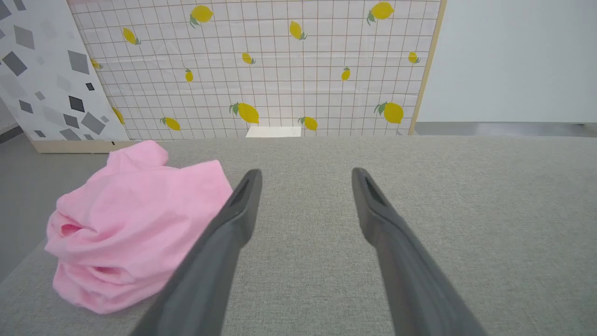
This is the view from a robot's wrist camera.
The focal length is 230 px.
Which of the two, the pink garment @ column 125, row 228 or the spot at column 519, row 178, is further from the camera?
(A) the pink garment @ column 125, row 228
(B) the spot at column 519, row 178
B
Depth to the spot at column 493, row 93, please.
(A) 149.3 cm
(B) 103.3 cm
B
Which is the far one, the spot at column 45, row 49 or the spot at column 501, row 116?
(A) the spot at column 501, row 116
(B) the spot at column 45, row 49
A
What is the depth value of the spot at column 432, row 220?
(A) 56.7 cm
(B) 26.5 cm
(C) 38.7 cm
B
